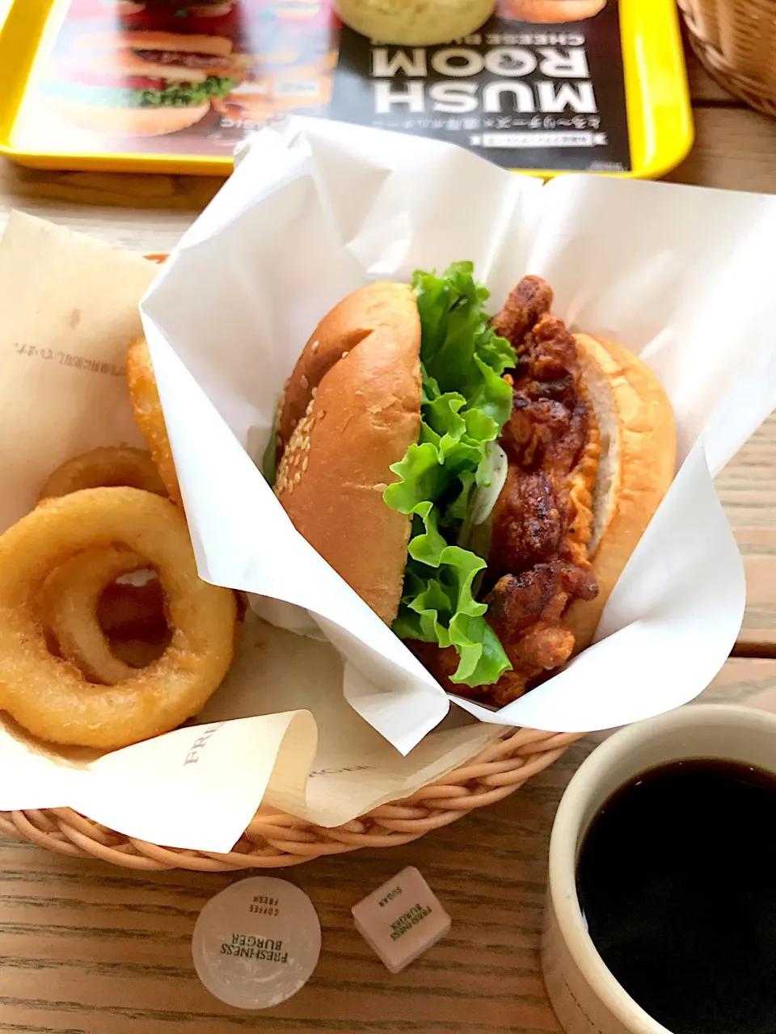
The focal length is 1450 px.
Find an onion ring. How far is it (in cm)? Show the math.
Position in the image: (151, 414)
Edges: (132, 342), (178, 505)
Span in the image = √((178 − 132)² + (505 − 342)²) = 169 px
Actual span ≈ 5.1 cm
Depth = focal length × actual span / span in the image = 1450 × 5.1 / 169 = 43.8 cm
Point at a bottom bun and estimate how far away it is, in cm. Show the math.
Position in the image: (623, 464)
Edges: (588, 645), (632, 355)
Span in the image = √((632 − 588)² + (645 − 355)²) = 293 px
Actual span ≈ 8.8 cm
Depth = focal length × actual span / span in the image = 1450 × 8.8 / 293 = 43.5 cm
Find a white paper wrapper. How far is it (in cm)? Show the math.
Position in the image: (509, 233)
Edges: (178, 250), (727, 523)
Span in the image = √((727 − 178)² + (523 − 250)²) = 613 px
Actual span ≈ 19.4 cm
Depth = focal length × actual span / span in the image = 1450 × 19.4 / 613 = 45.9 cm
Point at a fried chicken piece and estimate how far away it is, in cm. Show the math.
Position in the image: (536, 502)
Edges: (514, 698), (551, 292)
Span in the image = √((551 − 514)² + (698 − 292)²) = 408 px
Actual span ≈ 12.1 cm
Depth = focal length × actual span / span in the image = 1450 × 12.1 / 408 = 43.0 cm
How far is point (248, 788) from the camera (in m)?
0.364
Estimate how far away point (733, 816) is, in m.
0.367
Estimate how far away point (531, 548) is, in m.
0.418
